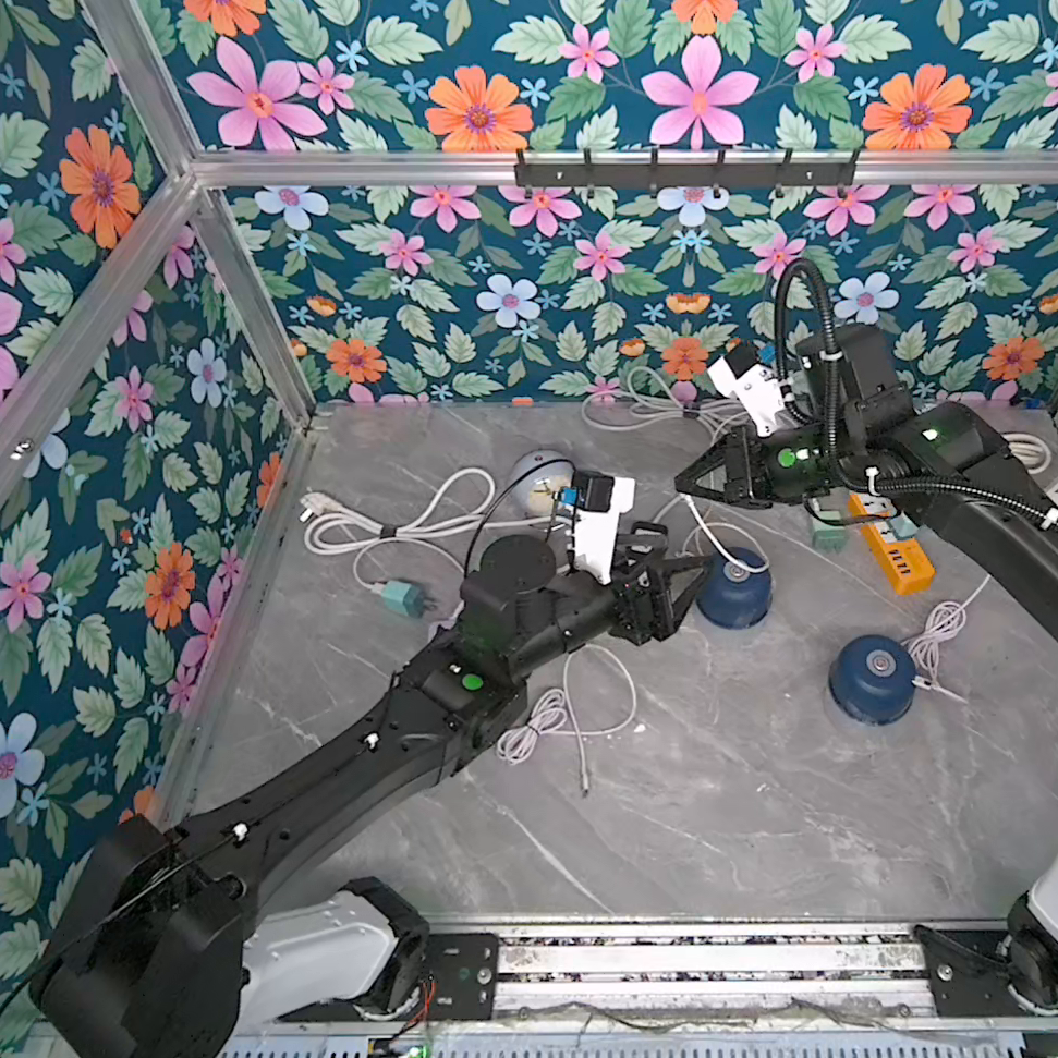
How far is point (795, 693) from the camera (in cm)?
93.9
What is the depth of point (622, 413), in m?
1.217
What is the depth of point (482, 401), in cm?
125.7
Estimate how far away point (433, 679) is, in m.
0.595
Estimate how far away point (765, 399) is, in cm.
70.1
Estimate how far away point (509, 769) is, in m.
0.877
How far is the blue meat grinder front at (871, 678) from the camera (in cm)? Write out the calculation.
Opposite edges: (871, 632), (871, 724)
Real size: about 9.5 cm
Size in pixels = 724 - 632 = 92 px
Focal length: about 800 px
Distance from the camera = focal length * real size / size in pixels = 800 * 9.5 / 92 = 82.6 cm
